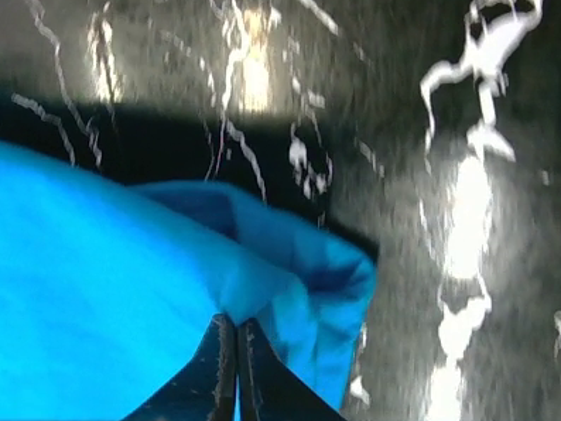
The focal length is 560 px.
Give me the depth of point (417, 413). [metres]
Somewhere near 0.22 metres.
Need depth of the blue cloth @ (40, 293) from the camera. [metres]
Somewhere near 0.21 metres.
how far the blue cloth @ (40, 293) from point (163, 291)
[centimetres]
It's about 7 centimetres.
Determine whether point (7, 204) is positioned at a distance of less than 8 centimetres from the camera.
no
